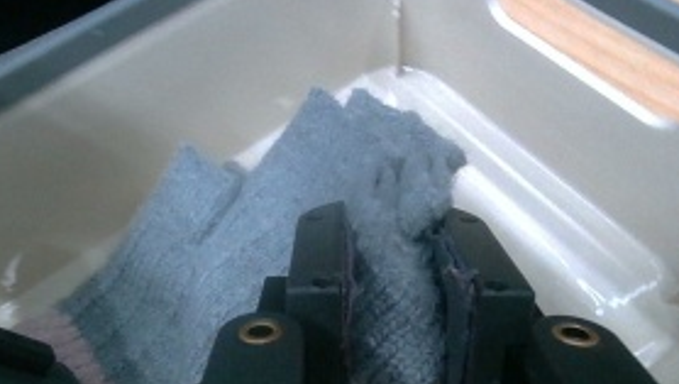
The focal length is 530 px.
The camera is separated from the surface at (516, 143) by 23.1 centimetres.
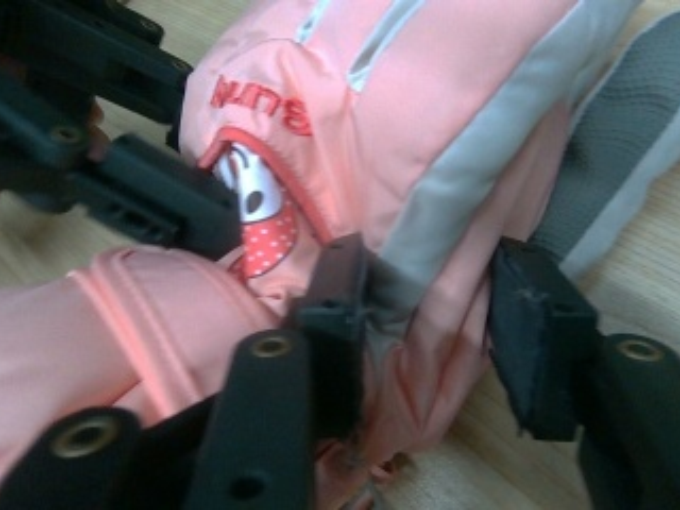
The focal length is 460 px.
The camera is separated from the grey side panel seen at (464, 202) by 8.0 centimetres.
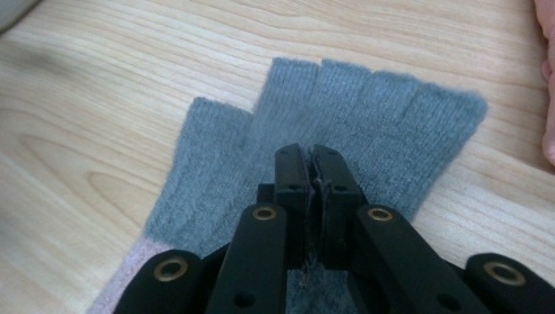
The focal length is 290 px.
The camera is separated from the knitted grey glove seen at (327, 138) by 10.1 centimetres.
